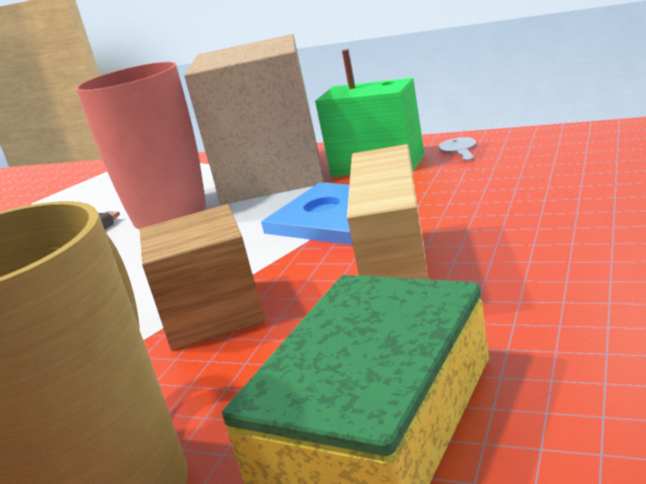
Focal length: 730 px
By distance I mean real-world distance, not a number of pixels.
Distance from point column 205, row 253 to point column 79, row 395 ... 13.3 centimeters
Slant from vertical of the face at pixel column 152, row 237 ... 90°
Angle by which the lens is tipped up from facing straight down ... 66°
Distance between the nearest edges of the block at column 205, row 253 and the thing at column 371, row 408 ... 5.7 centimeters
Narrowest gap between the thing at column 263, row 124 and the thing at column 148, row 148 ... 0.4 centimeters
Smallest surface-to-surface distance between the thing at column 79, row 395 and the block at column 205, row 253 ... 2.6 centimeters
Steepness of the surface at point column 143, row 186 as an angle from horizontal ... 85°
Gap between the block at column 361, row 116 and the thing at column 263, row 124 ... 0.6 centimeters
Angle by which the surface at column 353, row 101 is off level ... 89°
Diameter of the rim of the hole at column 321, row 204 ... 2.5 centimeters
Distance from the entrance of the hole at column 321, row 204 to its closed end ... 0.5 centimeters
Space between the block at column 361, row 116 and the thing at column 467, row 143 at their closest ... 1.2 centimeters
